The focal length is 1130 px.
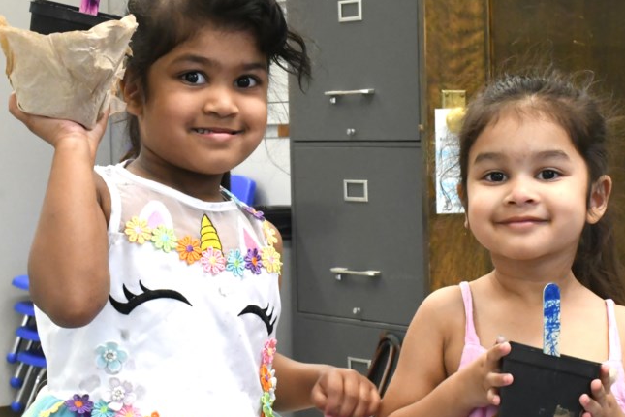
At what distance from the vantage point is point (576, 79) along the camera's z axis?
2675mm

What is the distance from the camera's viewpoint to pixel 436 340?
1304mm

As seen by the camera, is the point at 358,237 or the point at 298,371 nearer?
the point at 298,371

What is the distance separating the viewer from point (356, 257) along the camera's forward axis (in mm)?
3134

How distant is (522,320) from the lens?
127 centimetres

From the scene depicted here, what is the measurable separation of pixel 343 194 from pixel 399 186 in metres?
0.23

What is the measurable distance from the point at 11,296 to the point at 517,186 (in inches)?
121

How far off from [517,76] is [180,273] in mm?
503

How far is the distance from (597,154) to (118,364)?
605 mm

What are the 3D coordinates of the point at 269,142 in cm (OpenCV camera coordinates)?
(-15, -23, 402)

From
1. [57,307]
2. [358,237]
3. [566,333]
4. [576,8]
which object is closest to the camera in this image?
[57,307]

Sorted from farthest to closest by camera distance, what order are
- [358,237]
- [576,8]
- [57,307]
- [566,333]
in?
1. [358,237]
2. [576,8]
3. [566,333]
4. [57,307]

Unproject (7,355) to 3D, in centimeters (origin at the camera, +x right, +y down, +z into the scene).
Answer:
(-107, 51, 399)

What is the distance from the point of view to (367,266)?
310cm

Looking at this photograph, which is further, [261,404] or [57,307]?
[261,404]

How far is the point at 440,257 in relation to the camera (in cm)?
246

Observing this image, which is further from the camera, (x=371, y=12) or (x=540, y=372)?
(x=371, y=12)

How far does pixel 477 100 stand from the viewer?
1.38 meters

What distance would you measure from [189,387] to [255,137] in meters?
0.29

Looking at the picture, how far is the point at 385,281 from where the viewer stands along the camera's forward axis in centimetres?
305

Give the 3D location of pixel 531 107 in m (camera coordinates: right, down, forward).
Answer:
(0.25, -0.12, 1.31)

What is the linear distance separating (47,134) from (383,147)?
1951 mm

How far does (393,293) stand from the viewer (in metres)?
3.02
